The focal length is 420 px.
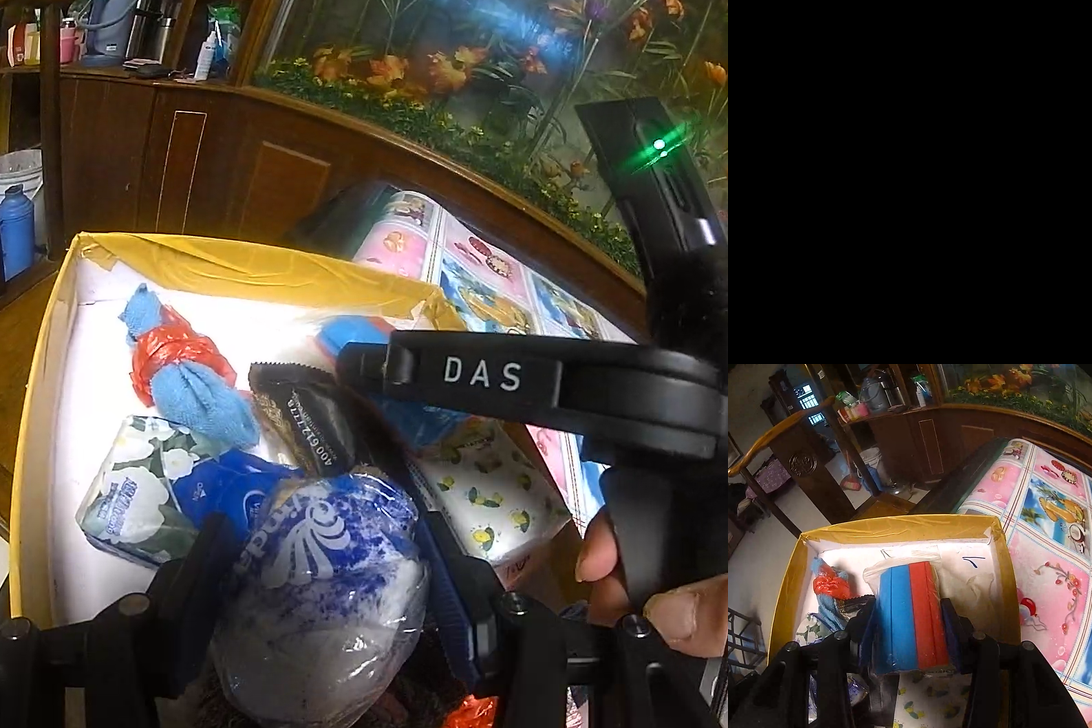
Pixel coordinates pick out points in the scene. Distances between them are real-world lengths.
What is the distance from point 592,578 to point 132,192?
4.845 ft

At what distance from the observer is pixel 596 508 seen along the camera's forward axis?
0.904 ft

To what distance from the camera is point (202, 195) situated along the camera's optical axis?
129.6cm

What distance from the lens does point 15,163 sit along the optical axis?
1072mm

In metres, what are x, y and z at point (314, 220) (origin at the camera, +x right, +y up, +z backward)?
(-0.051, 0.153, -0.432)

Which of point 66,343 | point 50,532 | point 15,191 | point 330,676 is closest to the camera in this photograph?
point 330,676

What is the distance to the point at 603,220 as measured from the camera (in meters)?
1.19

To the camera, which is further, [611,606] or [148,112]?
[148,112]

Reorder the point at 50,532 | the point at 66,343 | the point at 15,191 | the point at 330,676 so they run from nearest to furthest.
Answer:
1. the point at 330,676
2. the point at 50,532
3. the point at 66,343
4. the point at 15,191

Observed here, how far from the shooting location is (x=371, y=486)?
10.6cm

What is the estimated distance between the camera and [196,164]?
1208 millimetres

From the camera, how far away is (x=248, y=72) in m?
1.06

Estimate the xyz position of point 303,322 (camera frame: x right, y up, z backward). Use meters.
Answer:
(-0.037, 0.026, -0.255)

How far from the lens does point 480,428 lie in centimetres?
18.3

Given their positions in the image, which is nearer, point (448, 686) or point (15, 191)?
point (448, 686)

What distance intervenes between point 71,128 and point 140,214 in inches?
16.73

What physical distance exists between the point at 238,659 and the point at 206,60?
1.47 meters

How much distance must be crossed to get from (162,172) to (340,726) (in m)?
1.46

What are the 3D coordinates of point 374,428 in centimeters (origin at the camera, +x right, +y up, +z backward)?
(0.4, -2.5, -16.4)

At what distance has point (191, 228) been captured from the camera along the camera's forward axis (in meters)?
1.38

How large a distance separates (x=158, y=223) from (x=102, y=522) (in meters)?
1.45

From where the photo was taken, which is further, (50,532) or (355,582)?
(50,532)

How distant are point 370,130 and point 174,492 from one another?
4.004ft
